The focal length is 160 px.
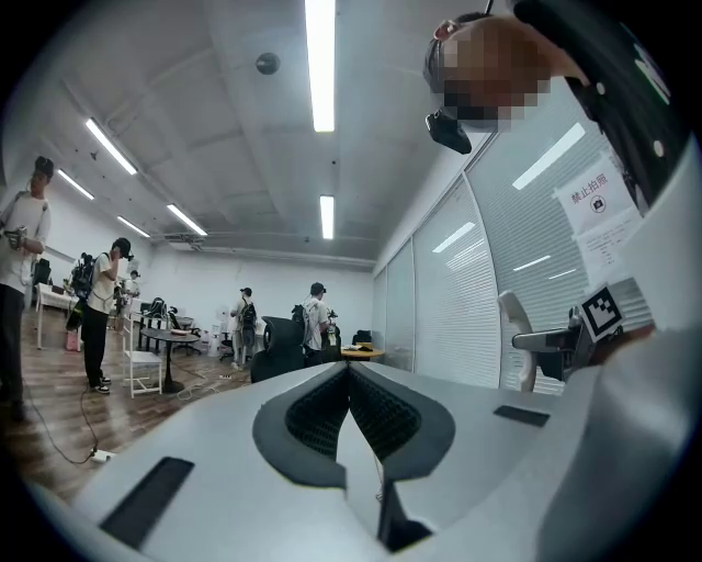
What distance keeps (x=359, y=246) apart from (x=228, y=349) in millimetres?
4477

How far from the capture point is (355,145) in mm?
2047

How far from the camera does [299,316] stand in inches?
75.95

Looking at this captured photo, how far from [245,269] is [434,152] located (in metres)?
4.851

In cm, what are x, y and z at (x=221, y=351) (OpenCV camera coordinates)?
(-337.6, 186.9, 352.6)

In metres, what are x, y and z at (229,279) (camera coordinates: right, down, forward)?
(-3.341, -0.045, 4.053)

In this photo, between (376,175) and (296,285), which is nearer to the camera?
(376,175)

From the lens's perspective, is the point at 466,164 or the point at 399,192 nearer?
the point at 466,164

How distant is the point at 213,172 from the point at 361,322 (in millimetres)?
4736

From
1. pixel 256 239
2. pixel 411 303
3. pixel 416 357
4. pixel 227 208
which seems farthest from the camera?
pixel 256 239

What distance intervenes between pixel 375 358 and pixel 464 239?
114.87 inches

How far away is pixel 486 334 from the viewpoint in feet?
2.697

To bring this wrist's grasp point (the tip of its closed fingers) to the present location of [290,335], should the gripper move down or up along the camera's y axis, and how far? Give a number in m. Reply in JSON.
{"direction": "down", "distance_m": 0.200}

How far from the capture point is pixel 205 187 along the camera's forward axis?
2.623m

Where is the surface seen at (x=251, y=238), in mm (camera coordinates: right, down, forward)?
(-2732, -1186, 4180)

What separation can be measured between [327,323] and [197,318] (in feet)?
14.331

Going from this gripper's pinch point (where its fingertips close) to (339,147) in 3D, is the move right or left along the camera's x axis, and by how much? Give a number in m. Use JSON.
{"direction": "left", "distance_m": 0.156}

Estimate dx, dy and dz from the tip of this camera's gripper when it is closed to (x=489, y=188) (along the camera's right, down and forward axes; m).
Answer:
(0.934, -0.676, 0.716)

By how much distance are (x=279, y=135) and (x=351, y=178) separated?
1.386 m

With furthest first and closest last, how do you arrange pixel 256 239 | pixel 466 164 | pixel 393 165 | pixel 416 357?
pixel 256 239
pixel 393 165
pixel 416 357
pixel 466 164

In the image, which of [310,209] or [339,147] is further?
[310,209]

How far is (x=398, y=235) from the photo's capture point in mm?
2570

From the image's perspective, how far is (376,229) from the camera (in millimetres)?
4100

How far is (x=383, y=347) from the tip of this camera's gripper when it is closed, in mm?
3124

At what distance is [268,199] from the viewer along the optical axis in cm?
323.4

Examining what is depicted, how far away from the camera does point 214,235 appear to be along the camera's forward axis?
3.669m

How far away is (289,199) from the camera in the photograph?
3.281 metres
